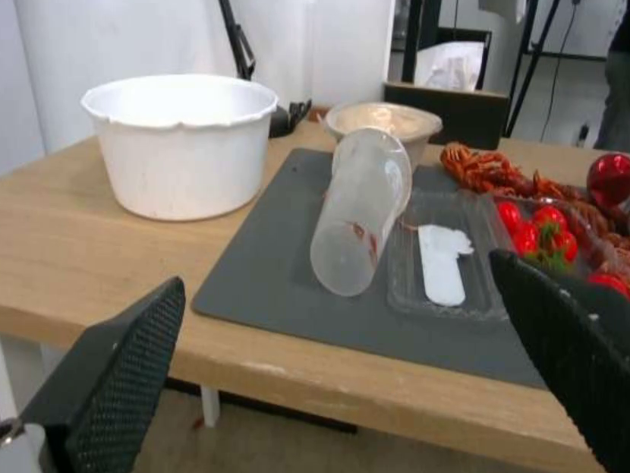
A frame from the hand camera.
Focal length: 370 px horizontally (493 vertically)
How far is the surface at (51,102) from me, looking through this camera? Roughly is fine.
Roughly 99 centimeters from the viewpoint.
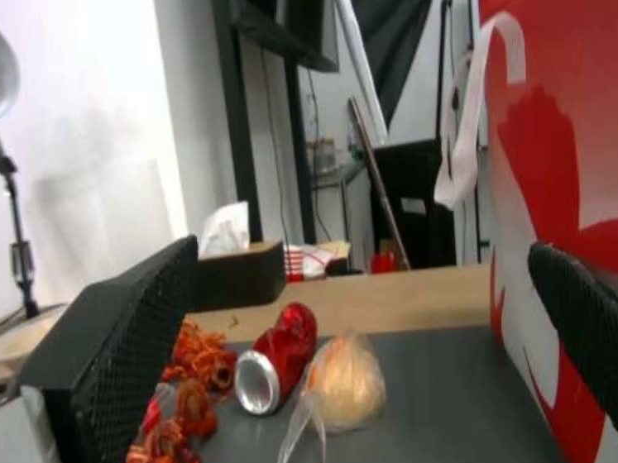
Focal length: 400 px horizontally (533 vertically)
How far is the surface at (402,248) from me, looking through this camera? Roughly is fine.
Roughly 280 centimeters from the viewpoint.
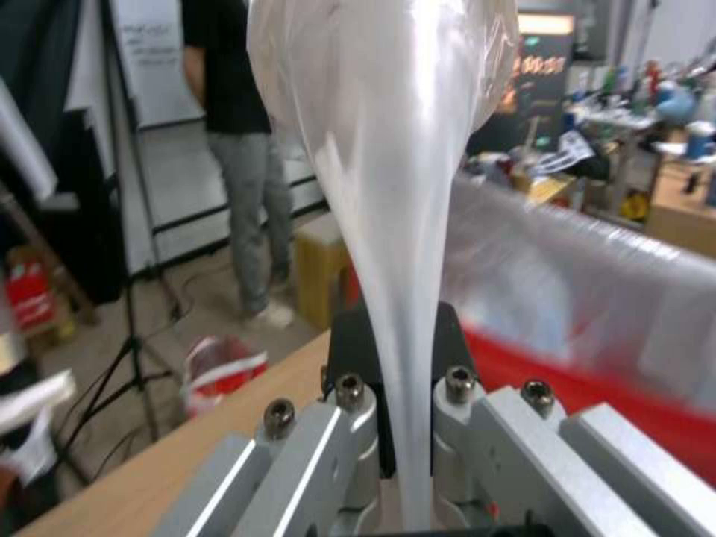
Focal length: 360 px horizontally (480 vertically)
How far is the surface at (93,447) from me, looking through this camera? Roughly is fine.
Roughly 138 centimeters from the viewpoint.
